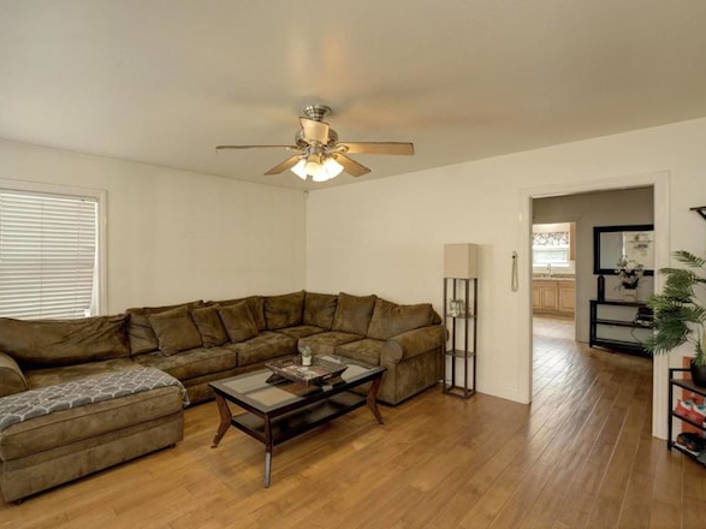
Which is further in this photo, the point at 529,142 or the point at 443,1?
the point at 529,142

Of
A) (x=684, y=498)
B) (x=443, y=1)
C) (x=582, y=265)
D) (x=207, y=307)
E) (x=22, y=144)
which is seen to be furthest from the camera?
(x=582, y=265)

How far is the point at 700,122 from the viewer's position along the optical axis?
9.23 feet

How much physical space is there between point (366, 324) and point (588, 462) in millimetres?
2582

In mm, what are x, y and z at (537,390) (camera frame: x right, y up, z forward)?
(2048, -1400, 4111)

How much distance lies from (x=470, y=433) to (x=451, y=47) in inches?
111

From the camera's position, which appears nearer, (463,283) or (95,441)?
(95,441)

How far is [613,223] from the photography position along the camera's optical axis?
6009 millimetres

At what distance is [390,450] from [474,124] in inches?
103

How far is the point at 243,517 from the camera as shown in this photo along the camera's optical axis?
80.8 inches

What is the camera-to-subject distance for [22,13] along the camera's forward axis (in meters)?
1.61

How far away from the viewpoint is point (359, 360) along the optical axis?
3747mm

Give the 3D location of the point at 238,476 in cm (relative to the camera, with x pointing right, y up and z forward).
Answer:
(-76, -141, 244)

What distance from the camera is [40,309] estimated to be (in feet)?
11.7

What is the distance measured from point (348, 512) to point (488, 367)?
242 centimetres

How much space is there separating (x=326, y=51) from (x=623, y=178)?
275cm

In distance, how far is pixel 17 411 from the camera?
2.20m

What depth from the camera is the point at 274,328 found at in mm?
4948

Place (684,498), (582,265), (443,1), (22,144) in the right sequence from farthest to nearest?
1. (582,265)
2. (22,144)
3. (684,498)
4. (443,1)

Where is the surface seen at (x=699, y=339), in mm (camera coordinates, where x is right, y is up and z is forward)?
(2615, -567, 2798)

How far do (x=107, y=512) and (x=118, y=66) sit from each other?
2533mm

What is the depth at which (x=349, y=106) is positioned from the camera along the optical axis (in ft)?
8.42

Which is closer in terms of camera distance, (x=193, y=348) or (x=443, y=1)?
(x=443, y=1)
